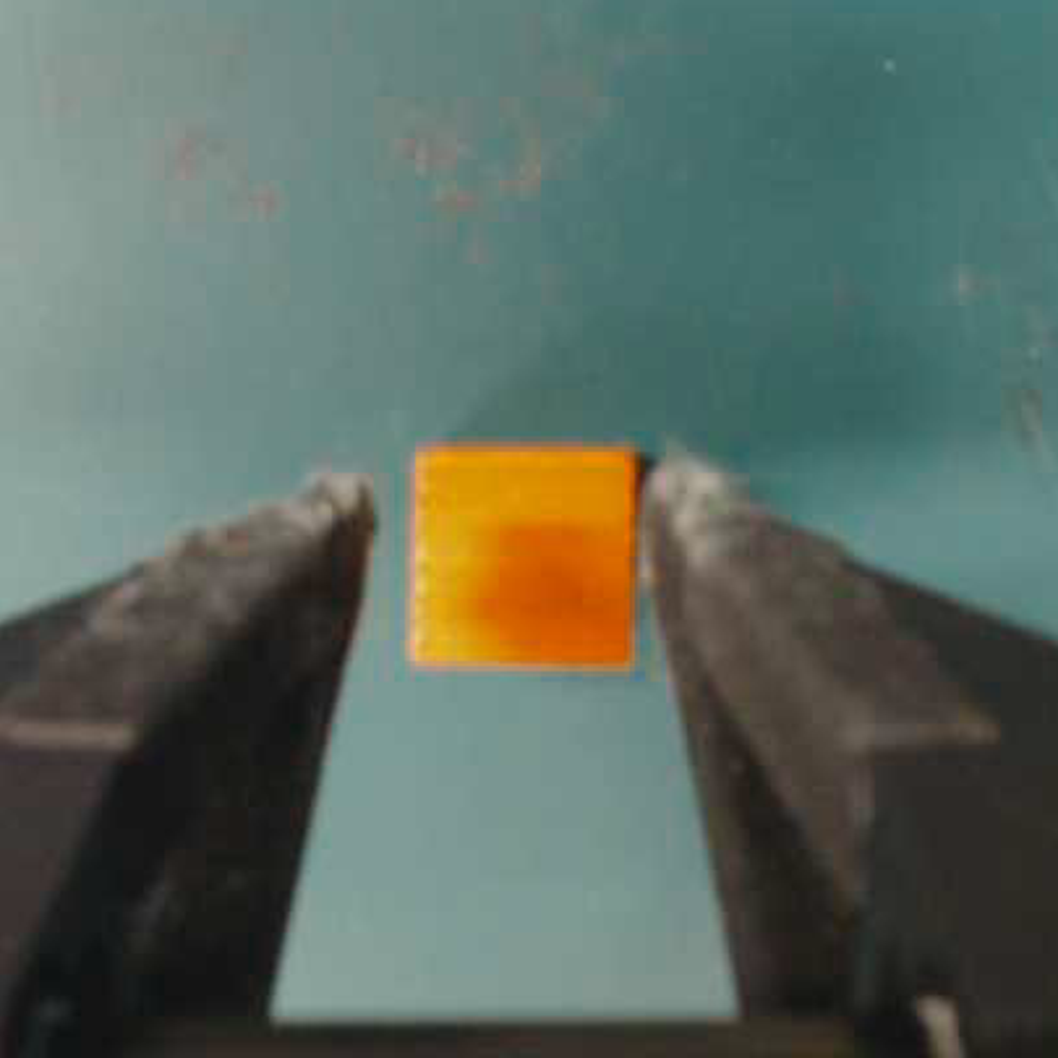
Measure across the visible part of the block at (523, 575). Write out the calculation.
Physical size ≈ 2.5 cm
Edge pixels: (522, 671), (526, 446)
Size in pixels = √((526 - 522)² + (671 - 446)²) = 225 px
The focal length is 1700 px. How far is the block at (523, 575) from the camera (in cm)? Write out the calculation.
Depth = focal length · physical size / size in pixels = 1700 · 2.5 / 225 = 18.9 cm
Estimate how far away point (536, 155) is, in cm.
21.4
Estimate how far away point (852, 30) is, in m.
0.213
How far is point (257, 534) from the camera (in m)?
0.133
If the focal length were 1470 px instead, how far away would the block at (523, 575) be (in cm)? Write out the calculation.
Depth = focal length · physical size / size in pixels = 1470 · 2.5 / 225 = 16.3 cm
